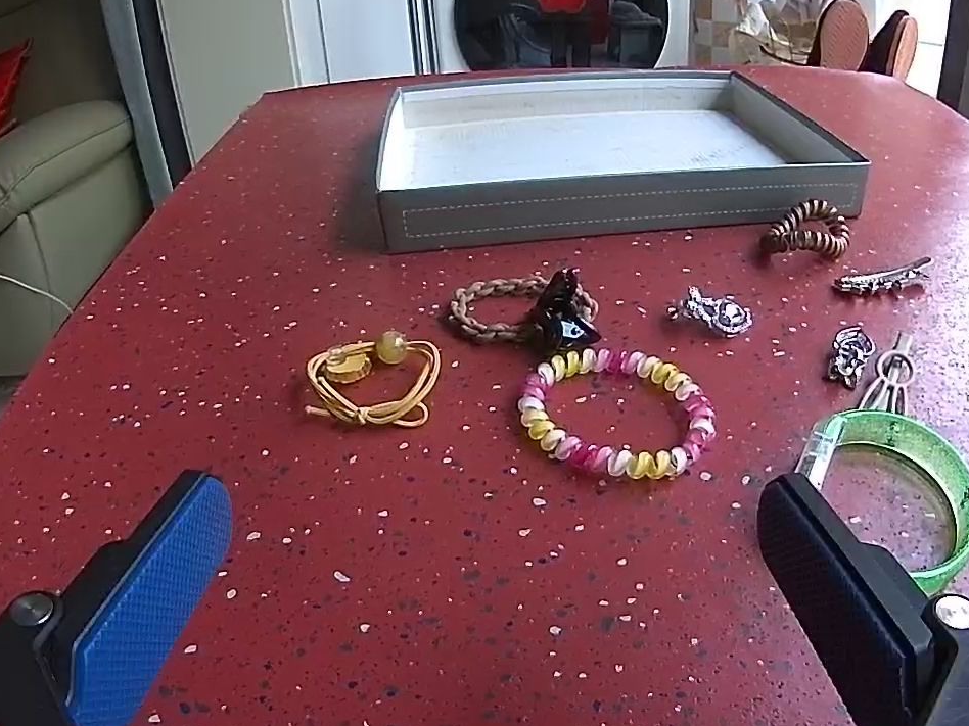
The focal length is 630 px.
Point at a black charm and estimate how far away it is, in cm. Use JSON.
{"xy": [561, 330], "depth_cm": 25.1}
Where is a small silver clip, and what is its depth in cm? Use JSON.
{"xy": [913, 275], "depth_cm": 28.7}
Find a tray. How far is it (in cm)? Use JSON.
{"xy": [493, 159], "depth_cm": 43.2}
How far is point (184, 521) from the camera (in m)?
0.090
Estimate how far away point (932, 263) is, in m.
0.301
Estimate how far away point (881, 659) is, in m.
0.059
